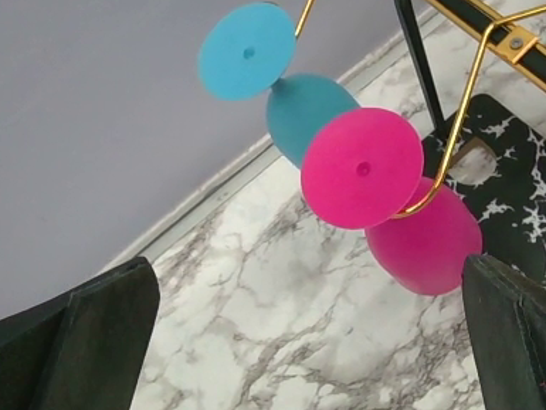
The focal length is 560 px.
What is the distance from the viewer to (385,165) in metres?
0.309

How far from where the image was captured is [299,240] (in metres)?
0.638

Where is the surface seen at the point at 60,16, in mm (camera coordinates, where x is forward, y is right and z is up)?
(494, -181, 162)

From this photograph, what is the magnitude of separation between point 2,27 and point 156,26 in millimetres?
131

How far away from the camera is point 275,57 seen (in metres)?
0.371

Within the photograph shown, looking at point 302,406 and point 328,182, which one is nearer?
point 328,182

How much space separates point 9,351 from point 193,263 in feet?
1.982

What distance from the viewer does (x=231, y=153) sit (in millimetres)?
718

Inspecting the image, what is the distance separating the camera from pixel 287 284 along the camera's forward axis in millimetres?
623

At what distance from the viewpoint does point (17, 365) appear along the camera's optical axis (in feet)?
0.291

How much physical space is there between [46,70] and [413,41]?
32.8cm

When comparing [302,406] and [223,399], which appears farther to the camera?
[223,399]

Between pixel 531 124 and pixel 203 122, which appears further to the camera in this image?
pixel 203 122

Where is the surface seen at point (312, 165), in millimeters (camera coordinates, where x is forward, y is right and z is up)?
(328, 24, 23)

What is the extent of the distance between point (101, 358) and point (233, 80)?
288 mm

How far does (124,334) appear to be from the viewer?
0.129 m

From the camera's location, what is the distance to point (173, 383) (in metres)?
0.638
